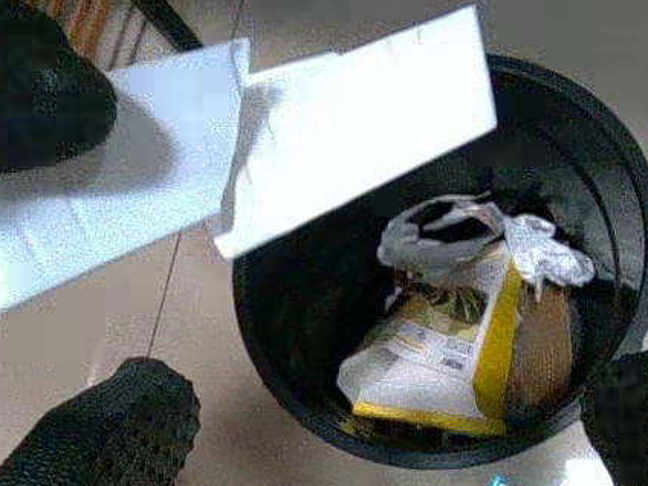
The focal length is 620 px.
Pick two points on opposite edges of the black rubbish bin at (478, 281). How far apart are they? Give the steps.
Actual size ~ 24.6 cm
Opposite edges: (303, 422), (641, 152)
Apparent size = sqrt((641 - 303)**2 + (422 - 152)**2) = 433 px
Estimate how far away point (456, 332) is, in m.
0.449
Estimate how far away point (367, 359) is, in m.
0.454
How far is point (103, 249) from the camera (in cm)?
12.5
